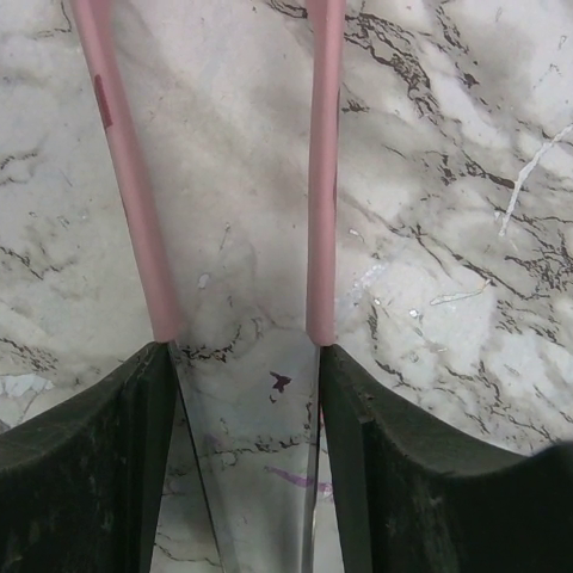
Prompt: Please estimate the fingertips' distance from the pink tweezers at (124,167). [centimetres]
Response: 6.3 centimetres

